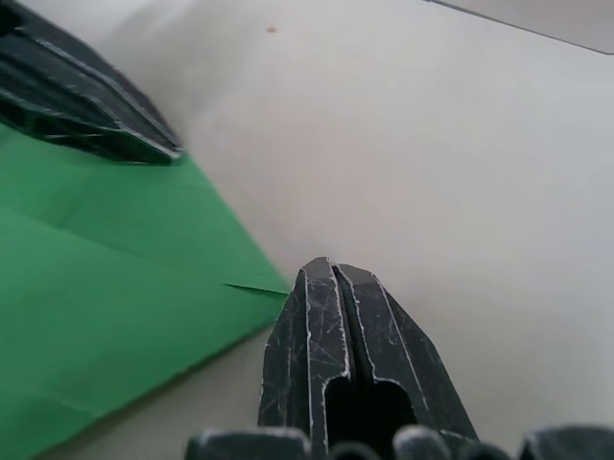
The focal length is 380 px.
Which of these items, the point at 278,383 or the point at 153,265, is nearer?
the point at 278,383

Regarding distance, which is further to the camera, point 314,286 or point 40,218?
point 40,218

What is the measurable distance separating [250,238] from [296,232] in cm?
1.4

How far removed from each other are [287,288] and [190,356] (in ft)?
0.095

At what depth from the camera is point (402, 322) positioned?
0.226 feet

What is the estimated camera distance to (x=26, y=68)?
0.108 meters

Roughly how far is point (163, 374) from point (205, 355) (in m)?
0.010

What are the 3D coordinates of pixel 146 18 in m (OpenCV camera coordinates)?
(-0.074, -0.095, 0.170)

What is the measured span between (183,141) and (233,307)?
6.9 cm

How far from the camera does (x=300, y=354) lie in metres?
0.063

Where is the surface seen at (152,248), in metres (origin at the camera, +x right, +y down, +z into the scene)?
(-0.047, 0.007, 0.112)

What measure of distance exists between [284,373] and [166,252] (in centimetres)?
6.4

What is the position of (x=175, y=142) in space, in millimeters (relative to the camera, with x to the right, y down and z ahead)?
(-46, -29, 129)

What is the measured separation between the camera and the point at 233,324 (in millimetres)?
92

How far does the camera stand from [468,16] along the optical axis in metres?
0.161

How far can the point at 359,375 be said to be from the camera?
2.38 inches

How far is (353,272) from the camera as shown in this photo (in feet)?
0.272

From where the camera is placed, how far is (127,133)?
0.116 m

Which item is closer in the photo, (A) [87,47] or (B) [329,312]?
(B) [329,312]

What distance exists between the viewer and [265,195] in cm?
11.9
